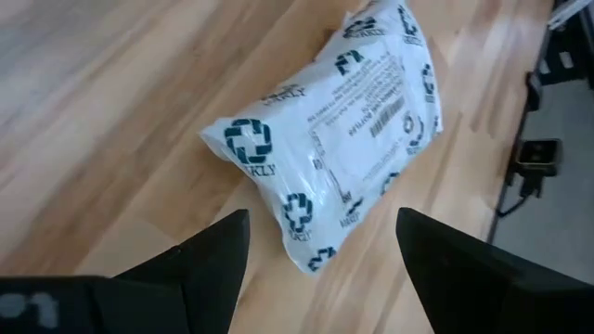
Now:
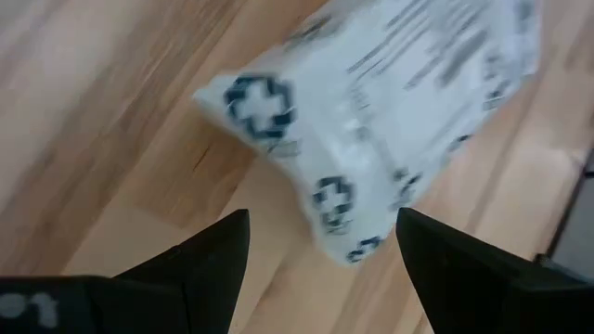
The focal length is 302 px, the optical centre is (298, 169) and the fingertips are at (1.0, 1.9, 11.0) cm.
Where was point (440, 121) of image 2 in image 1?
[375, 159]
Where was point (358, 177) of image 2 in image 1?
[315, 196]
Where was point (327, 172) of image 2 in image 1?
[293, 189]
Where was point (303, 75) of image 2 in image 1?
[278, 121]
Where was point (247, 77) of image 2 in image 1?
[241, 120]
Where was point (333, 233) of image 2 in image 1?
[298, 239]
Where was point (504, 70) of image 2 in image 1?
[420, 126]
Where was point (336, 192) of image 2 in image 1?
[299, 206]
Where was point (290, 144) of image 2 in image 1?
[269, 167]
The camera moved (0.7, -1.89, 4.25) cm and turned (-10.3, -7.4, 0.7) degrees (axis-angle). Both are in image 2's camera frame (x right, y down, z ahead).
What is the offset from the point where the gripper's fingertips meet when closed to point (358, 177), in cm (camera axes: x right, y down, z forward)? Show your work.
In image 1: (315, 196)
Lens distortion: small
Corrected for the turn = (315, 196) rotated by (10.3, 7.4, -0.7) degrees = (355, 141)
Disparity in y = 141 - 177 = -36 px
Pixels from centre = 141 - 169 = -28 px
Depth = (focal length * move down - pixels from centre * move ahead) / disparity = (302 * (-1.89) - (-28) * 4.25) / (-36) = (-570.78 - (-119)) / (-36) = -451.78 / (-36) = 12.5 cm
Right of the camera = (x - centre x) * depth / focal length = (358 - 298) * 12.5 / 302 = 2.5 cm
Down from the camera = (y - centre y) * depth / focal length = (177 - 169) * 12.5 / 302 = 0.3 cm
From the fingertips = (right, down, depth) - fingertips = (2.5, 0.3, 12.5) - (1.0, 1.9, 11.0) = (1.5, -1.6, 1.5) cm
Would the fingertips close on that exact spot? no
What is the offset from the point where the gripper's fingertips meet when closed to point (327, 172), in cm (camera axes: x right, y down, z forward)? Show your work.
In image 1: (293, 189)
Lens distortion: small
Corrected for the turn = (293, 189) rotated by (10.3, 7.4, -0.7) degrees = (332, 134)
Disparity in y = 134 - 172 = -38 px
Pixels from centre = 134 - 169 = -35 px
Depth = (focal length * move down - pixels from centre * move ahead) / disparity = (302 * (-1.89) - (-35) * 4.25) / (-38) = (-570.78 - (-148.75)) / (-38) = -422.03 / (-38) = 11.1 cm
Right of the camera = (x - centre x) * depth / focal length = (327 - 298) * 11.1 / 302 = 1.1 cm
Down from the camera = (y - centre y) * depth / focal length = (172 - 169) * 11.1 / 302 = 0.1 cm
From the fingertips = (right, down, depth) - fingertips = (1.1, 0.1, 11.1) - (1.0, 1.9, 11.0) = (0.1, -1.8, 0.1) cm
Would the fingertips close on that exact spot? maybe
